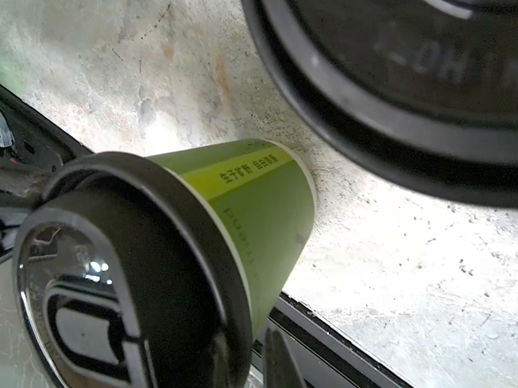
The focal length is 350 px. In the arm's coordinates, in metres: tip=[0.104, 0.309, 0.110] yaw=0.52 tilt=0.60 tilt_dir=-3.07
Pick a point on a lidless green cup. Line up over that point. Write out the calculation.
Lidless green cup: at (248, 179)
Where the gripper would land: (268, 314)
Gap right in the image ~ -0.019 m
Gap up in the image ~ 0.032 m
Image right, in the arm's axes = (cos(yaw), sin(yaw)) = (cos(0.52), sin(0.52)) = (0.868, 0.497)
Image up, in the arm's axes = (-sin(yaw), cos(yaw)) = (-0.497, 0.868)
Move = gap right * image right + gap up * image up = -0.019 * (0.868, 0.497) + 0.032 * (-0.497, 0.868) = (-0.032, 0.018) m
Target = tip + move = (0.104, 0.309) + (-0.032, 0.018) = (0.072, 0.327) m
Length of the move = sqrt((-0.032)**2 + 0.018**2) = 0.037 m
Lined up before the move (within 0.02 m)? 0.037 >= 0.02, so no
